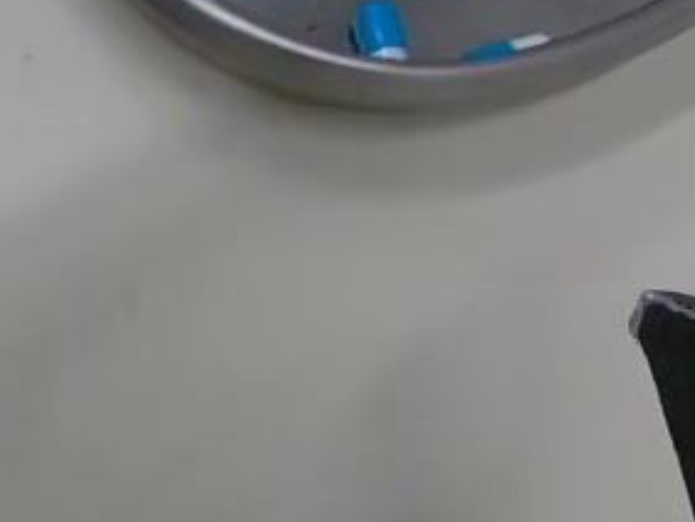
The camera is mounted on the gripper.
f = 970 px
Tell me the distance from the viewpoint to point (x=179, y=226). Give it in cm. About 15.6cm.
